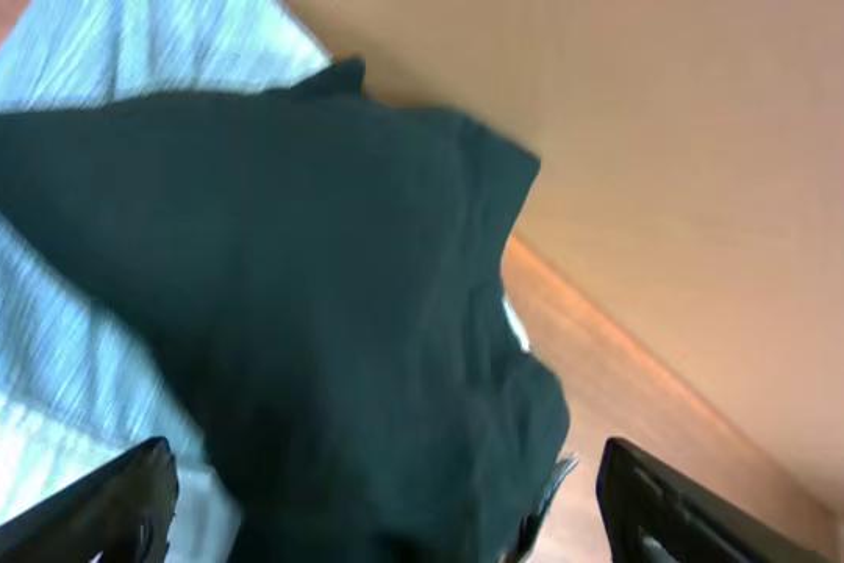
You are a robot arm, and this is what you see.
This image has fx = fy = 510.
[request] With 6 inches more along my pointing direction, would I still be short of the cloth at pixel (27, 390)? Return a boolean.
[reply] False
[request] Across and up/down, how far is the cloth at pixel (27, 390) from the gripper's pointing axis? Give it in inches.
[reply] Go 5.4 inches to the left and 1.8 inches down.
